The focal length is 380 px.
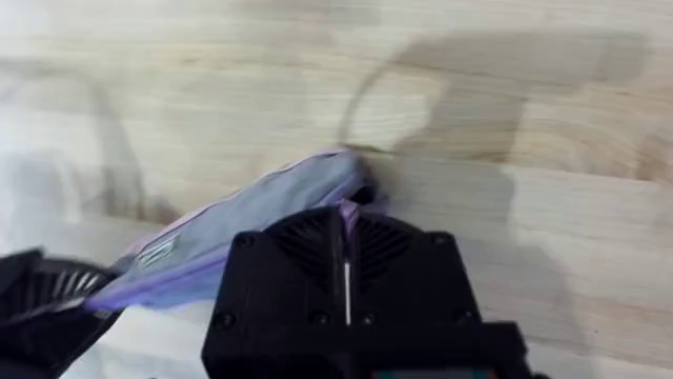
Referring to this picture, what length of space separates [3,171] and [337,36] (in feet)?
1.182

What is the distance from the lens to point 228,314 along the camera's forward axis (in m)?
0.114

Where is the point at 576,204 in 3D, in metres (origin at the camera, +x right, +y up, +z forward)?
(0.172, -0.015, 0.281)

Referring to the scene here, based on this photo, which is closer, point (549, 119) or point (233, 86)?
point (549, 119)

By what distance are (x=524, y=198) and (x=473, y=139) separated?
0.190ft

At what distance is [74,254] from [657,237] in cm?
50.5

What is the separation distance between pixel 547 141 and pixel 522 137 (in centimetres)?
1.8

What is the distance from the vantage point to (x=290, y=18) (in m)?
0.304

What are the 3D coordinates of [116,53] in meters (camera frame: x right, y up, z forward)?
(-0.199, 0.115, 0.339)

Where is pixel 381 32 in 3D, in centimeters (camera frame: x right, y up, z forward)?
(3.0, 11.5, 29.1)

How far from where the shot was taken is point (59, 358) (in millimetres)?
251

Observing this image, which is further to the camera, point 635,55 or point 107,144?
point 107,144

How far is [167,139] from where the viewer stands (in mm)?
342

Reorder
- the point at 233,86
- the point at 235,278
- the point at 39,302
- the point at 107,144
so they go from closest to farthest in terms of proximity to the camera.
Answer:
the point at 235,278 < the point at 39,302 < the point at 233,86 < the point at 107,144

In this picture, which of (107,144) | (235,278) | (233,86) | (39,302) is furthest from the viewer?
(107,144)

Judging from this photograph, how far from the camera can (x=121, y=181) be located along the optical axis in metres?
0.358

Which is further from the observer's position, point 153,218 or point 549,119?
point 153,218

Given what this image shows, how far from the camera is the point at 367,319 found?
0.366 ft

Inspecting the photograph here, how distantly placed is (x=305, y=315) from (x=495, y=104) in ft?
0.760

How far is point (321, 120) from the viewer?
0.311 metres

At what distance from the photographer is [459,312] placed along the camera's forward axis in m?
0.113

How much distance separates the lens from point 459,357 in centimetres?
9.6

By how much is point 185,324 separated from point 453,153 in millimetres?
294
